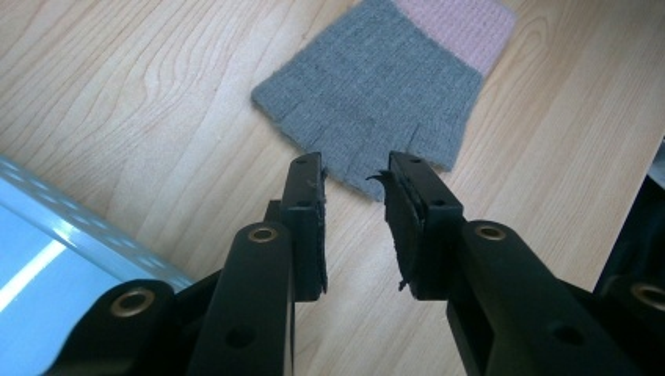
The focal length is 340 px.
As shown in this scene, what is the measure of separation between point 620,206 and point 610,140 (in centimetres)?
4.5

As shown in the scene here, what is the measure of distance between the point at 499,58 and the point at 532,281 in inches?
8.26

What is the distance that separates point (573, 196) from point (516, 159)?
1.76 inches

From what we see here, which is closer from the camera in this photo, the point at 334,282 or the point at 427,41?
the point at 334,282

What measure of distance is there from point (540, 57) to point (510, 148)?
7.4 centimetres

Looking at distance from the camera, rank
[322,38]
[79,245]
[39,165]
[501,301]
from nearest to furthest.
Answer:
[501,301]
[79,245]
[39,165]
[322,38]

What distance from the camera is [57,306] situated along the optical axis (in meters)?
0.156

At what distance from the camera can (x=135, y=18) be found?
0.618 ft

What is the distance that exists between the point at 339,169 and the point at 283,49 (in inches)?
3.15

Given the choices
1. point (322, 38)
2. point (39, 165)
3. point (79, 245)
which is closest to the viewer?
point (79, 245)

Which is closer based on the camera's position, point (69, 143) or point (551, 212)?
point (69, 143)

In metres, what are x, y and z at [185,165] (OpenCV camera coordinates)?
(-0.077, -0.012, 0.178)

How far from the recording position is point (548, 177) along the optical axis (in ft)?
0.707

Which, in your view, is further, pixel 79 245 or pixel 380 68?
pixel 380 68

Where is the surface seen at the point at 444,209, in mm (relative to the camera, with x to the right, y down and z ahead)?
(26, 5, 78)

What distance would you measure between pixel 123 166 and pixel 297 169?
0.392 feet

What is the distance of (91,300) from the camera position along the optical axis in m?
0.159

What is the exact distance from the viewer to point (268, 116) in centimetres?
19.1

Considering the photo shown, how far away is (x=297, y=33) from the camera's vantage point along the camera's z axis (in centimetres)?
20.4

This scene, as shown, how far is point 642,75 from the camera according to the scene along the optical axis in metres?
0.246

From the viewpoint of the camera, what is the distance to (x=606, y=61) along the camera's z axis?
0.243 m

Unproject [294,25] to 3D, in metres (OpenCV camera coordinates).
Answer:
(-0.023, -0.098, 0.204)

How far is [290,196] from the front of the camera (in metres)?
0.085
